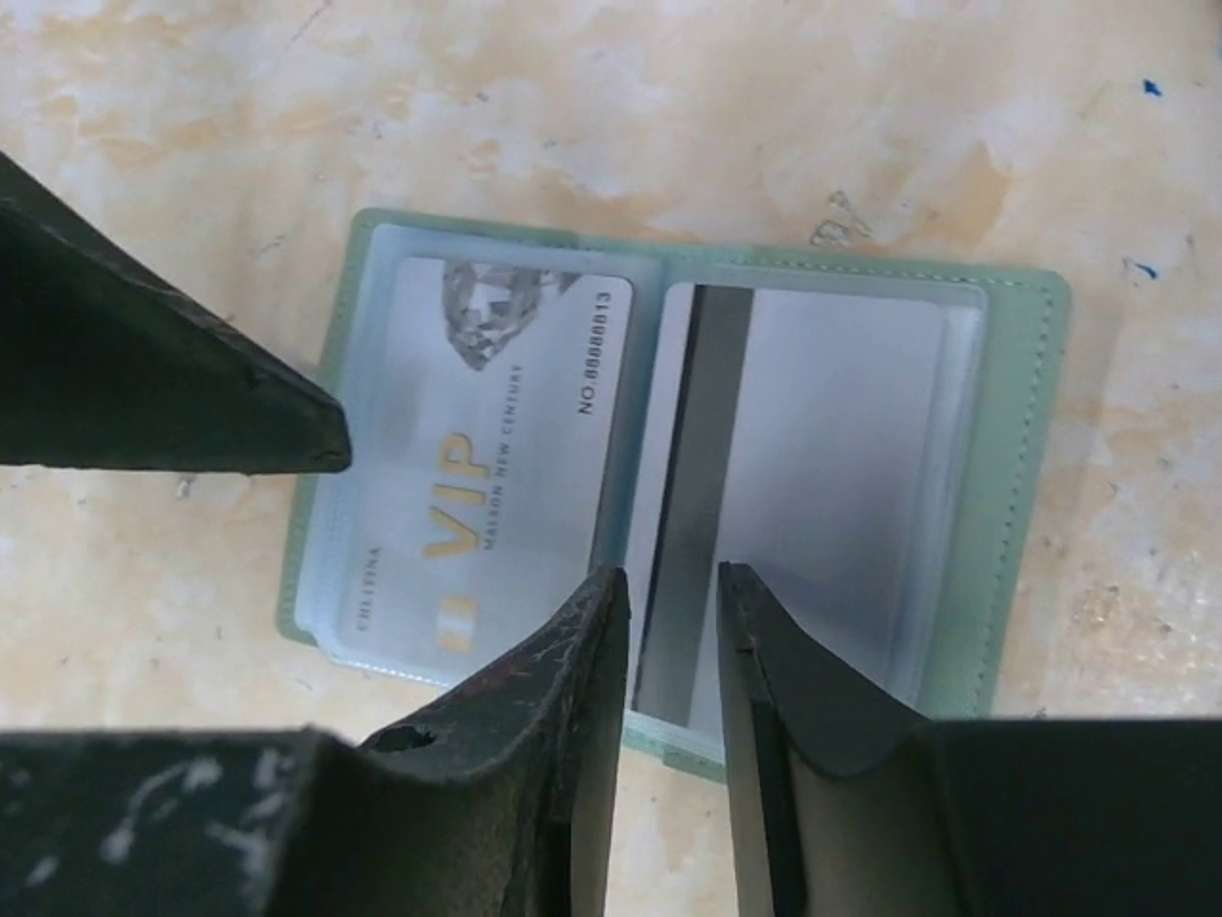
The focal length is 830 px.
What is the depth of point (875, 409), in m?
0.150
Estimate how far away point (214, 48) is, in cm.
21.4
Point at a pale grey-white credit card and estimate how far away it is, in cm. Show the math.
Position in the image: (480, 449)
Opposite edges: (433, 677), (525, 269)
Span in the image = √((525 − 433)² + (677 − 269)²) = 418 px
True span ≈ 8.7 cm
Depth = focal length × true span / span in the image = 830 × 8.7 / 418 = 17.3 cm
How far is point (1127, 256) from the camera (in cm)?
15.2
